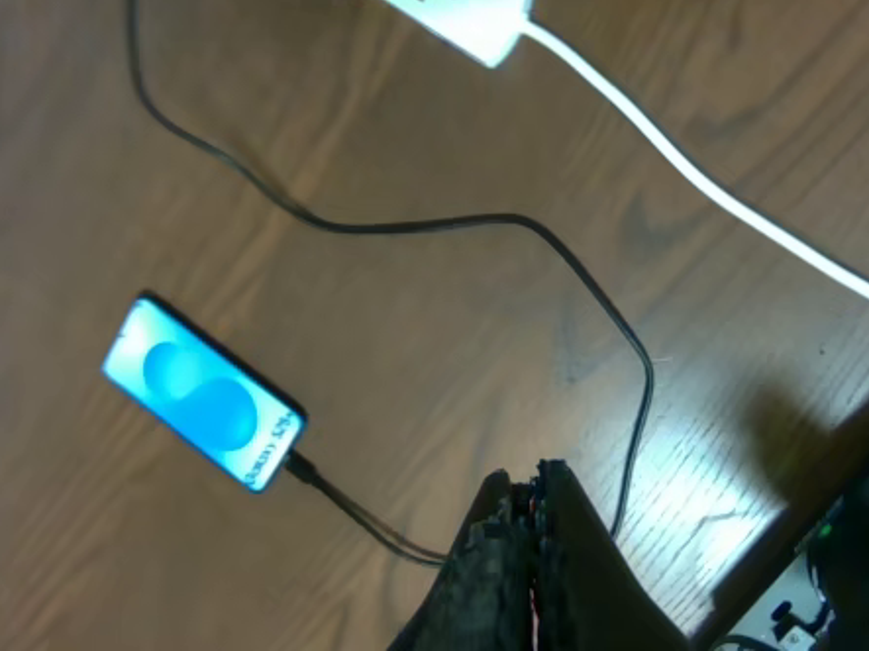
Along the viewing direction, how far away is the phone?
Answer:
46.3 centimeters.
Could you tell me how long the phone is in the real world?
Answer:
15.5 centimeters.
